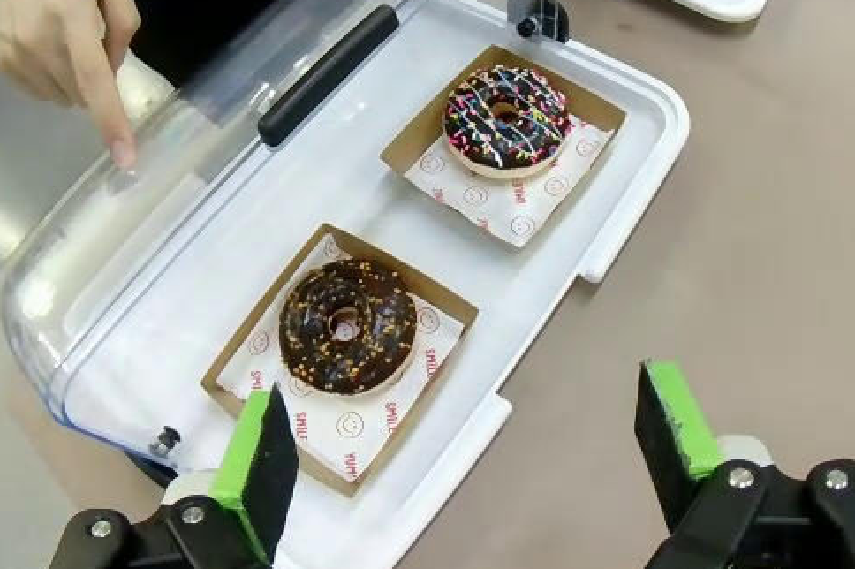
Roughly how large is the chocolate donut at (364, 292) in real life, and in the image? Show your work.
Physical size ≈ 8.7 cm
Edges: (348, 260), (348, 393)
Size in pixels = 393 − 260 = 133 px
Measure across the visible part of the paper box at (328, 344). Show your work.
Physical size ≈ 13.1 cm
Edges: (262, 295), (419, 410)
Size in pixels = √((419 − 262)² + (410 − 295)²) = 195 px
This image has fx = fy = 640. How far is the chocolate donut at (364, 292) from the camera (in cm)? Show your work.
Distance from the camera = focal length × physical size / size in pixels = 640 × 8.7 / 133 = 41.9 cm
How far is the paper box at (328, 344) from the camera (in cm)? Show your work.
Distance from the camera = focal length × physical size / size in pixels = 640 × 13.1 / 195 = 43.0 cm
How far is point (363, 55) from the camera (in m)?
0.307
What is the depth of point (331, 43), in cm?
33.3
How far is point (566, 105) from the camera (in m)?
0.477
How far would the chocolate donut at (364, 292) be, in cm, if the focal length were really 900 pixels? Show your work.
Distance from the camera = focal length × physical size / size in pixels = 900 × 8.7 / 133 = 58.9 cm
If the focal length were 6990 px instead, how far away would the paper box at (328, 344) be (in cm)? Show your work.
Distance from the camera = focal length × physical size / size in pixels = 6990 × 13.1 / 195 = 469.6 cm
